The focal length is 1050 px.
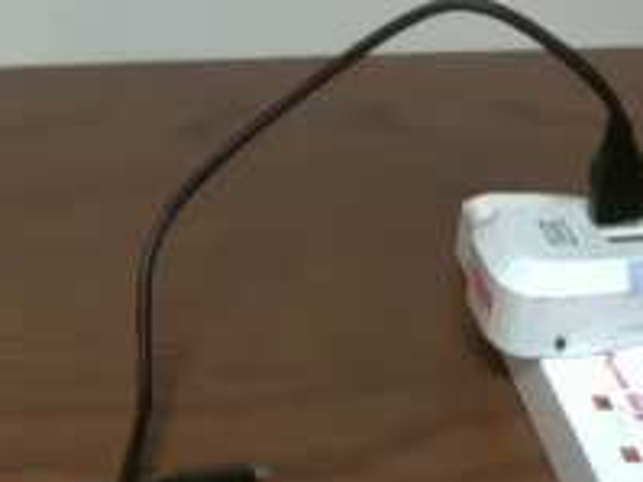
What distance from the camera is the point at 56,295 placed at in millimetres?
401

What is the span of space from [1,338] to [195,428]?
0.286ft

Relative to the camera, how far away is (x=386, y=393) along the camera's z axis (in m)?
0.367

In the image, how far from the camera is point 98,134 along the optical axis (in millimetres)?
515

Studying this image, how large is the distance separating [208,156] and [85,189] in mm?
63

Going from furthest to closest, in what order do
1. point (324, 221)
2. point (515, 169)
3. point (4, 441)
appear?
1. point (515, 169)
2. point (324, 221)
3. point (4, 441)

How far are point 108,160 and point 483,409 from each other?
0.226 meters

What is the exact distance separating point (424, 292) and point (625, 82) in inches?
9.20

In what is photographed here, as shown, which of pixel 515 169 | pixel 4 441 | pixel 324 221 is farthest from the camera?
pixel 515 169

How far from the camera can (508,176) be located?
49.6cm

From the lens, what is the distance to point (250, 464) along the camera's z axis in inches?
13.17

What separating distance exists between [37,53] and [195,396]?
1.010 feet

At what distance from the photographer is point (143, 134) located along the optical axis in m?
0.517

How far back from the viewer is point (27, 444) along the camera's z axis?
1.096ft

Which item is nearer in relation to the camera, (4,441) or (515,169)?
(4,441)

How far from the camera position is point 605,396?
0.334m

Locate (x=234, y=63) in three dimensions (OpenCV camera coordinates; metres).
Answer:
(-0.051, -0.101, 0.594)

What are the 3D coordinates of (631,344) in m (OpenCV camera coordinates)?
(0.096, 0.032, 0.349)

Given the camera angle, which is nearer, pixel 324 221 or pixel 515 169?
pixel 324 221

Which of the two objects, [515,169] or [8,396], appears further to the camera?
[515,169]

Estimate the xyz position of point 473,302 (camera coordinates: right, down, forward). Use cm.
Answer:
(5.0, 2.1, 36.9)

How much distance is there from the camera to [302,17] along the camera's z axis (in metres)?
0.600

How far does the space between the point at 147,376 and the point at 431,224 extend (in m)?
0.153
